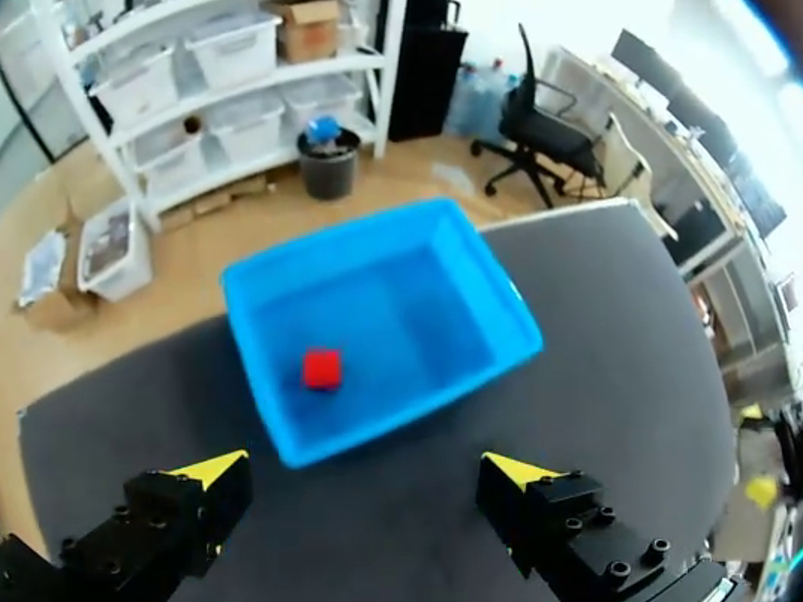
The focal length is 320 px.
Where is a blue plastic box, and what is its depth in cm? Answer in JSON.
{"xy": [402, 289], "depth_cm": 32.2}
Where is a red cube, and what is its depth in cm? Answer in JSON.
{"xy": [322, 363], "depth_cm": 25.9}
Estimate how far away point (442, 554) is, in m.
0.243
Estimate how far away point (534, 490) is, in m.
0.057
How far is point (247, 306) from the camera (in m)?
0.287
